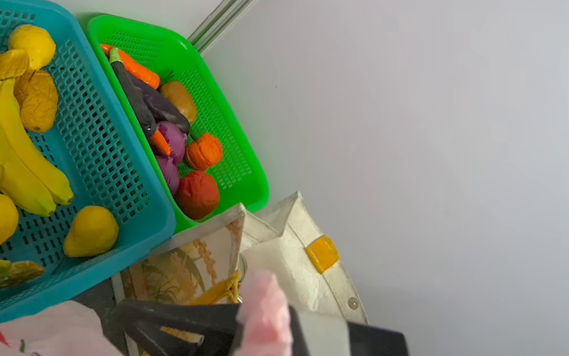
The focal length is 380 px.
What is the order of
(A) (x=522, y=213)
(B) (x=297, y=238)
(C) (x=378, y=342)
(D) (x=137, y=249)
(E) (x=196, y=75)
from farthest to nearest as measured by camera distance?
1. (E) (x=196, y=75)
2. (A) (x=522, y=213)
3. (B) (x=297, y=238)
4. (D) (x=137, y=249)
5. (C) (x=378, y=342)

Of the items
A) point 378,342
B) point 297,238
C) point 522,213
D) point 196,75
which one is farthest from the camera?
point 196,75

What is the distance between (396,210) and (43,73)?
0.595 meters

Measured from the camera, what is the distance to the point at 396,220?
704mm

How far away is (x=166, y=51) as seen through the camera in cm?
72.8

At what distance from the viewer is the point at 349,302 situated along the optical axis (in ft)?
1.754

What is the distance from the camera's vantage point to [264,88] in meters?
0.767

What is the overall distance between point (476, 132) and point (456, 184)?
0.086 m

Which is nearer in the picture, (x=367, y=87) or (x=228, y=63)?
(x=367, y=87)

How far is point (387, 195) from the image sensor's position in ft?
2.304

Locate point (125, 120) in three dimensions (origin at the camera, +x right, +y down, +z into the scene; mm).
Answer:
(-218, -75, 501)

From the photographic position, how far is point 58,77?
20.23 inches

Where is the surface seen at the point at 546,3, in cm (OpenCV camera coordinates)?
(38.9, -24.7, 56.4)

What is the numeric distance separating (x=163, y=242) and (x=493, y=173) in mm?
507

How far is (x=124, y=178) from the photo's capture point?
50.5 cm

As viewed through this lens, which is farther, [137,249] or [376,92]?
[376,92]

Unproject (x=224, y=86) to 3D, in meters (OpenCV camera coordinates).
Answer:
(-0.132, -0.189, 0.807)

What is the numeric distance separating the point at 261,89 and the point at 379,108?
23.8cm

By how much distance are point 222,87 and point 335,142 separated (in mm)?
276

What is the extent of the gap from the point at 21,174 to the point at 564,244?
74.0cm

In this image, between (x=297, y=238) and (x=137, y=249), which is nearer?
(x=137, y=249)

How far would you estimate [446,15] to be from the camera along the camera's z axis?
61.7cm

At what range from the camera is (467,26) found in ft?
1.995
